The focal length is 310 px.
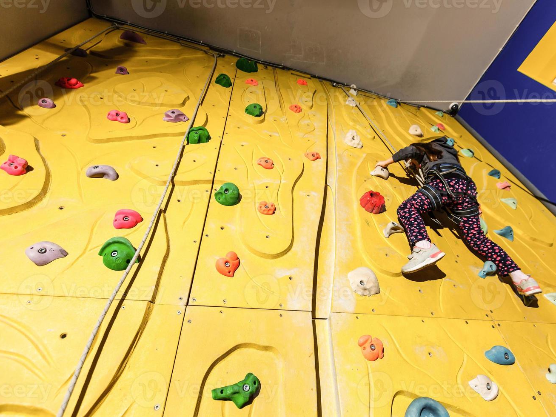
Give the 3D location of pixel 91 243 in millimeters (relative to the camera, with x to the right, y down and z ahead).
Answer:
(-902, 170, 1562)

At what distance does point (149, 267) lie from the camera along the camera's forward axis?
60.5 inches

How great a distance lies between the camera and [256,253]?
1.71 m

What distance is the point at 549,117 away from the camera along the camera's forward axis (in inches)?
110

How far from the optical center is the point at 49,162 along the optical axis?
72.4 inches

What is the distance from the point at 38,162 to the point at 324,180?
1721 millimetres

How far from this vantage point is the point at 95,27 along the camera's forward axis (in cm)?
311

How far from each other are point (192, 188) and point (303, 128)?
1187 millimetres

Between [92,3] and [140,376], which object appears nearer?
[140,376]

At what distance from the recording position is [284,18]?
313 cm

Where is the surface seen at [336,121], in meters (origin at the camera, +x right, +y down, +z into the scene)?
(0.55, -0.82, 2.91)

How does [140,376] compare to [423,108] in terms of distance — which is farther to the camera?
[423,108]

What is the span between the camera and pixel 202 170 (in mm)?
2039

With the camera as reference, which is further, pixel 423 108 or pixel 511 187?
pixel 423 108

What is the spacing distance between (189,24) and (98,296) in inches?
116

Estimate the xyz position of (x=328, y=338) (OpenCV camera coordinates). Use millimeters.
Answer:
(243, 618, 1489)

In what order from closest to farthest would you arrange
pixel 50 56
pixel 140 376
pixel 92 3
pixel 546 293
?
pixel 140 376 < pixel 546 293 < pixel 50 56 < pixel 92 3

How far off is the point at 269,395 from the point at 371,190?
153 centimetres

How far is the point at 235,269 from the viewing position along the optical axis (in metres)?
1.61

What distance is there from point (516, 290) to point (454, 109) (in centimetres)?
264

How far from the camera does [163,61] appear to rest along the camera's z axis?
9.57 ft

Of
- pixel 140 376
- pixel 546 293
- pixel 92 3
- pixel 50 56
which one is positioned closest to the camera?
pixel 140 376

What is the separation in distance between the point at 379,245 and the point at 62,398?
1.65m
